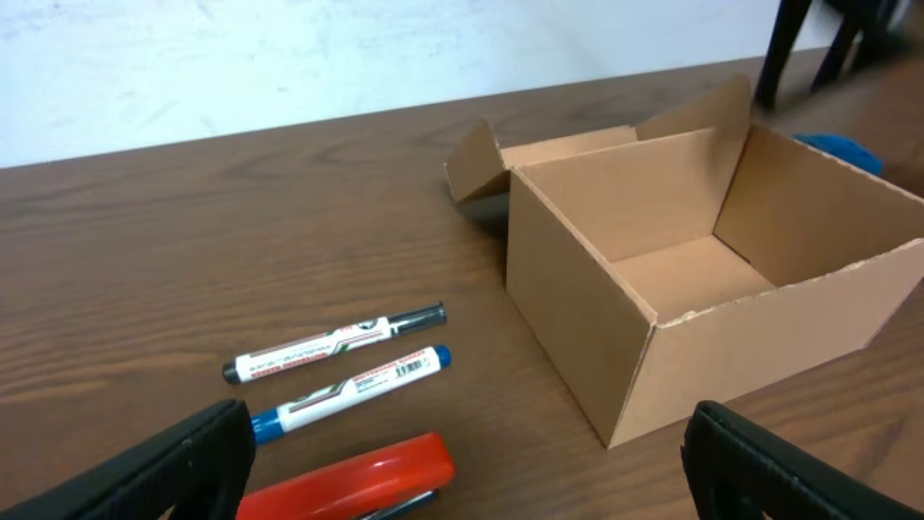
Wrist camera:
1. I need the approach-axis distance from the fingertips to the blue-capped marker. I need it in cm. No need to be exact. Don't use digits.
fourteen centimetres
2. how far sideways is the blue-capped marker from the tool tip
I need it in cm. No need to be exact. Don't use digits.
left by five centimetres
